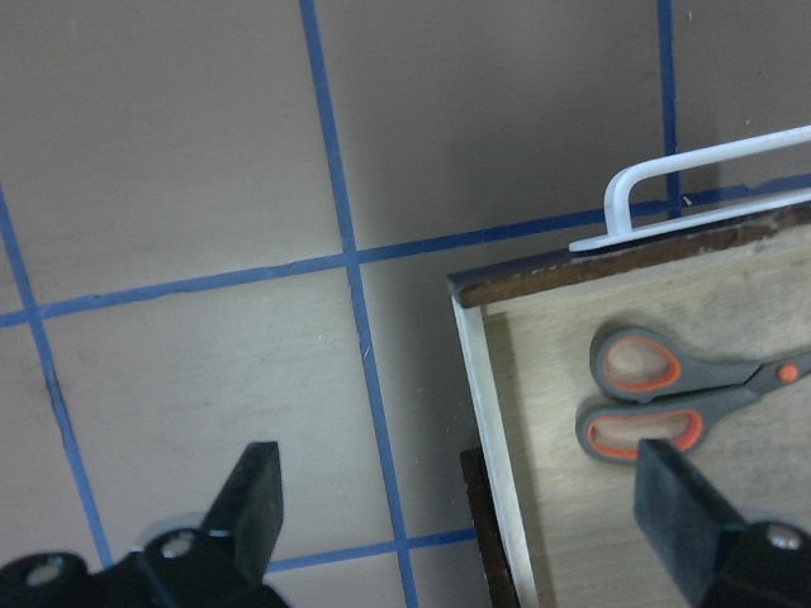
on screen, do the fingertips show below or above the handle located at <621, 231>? Below.
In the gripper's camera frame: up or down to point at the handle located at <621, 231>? up
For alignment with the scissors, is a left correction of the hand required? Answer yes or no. No.
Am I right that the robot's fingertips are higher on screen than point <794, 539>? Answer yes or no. Yes.
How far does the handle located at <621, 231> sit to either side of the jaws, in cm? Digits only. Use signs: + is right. 8
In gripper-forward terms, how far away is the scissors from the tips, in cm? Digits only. 17
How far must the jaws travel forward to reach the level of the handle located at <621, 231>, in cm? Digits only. 14
